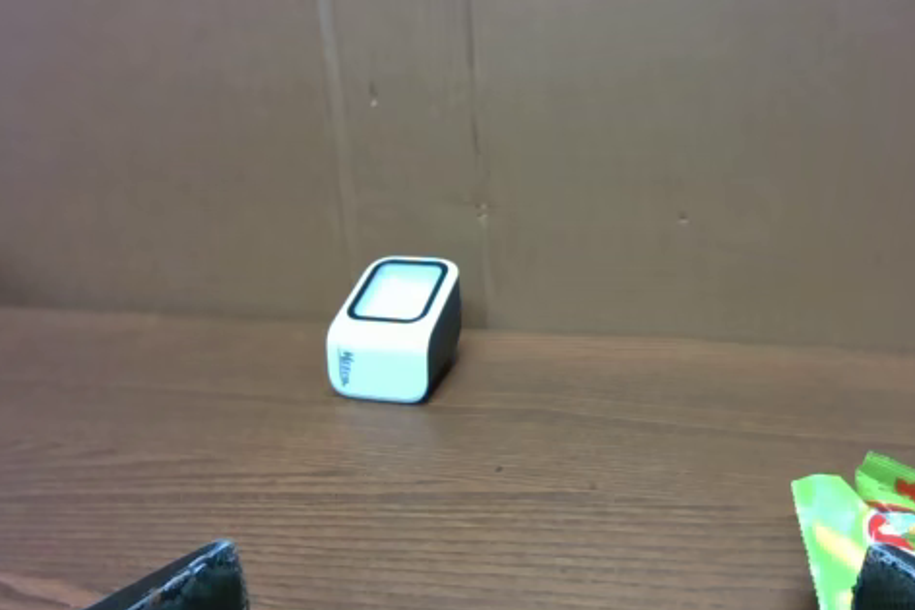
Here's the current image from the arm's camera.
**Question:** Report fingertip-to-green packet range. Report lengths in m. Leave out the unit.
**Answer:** 0.290

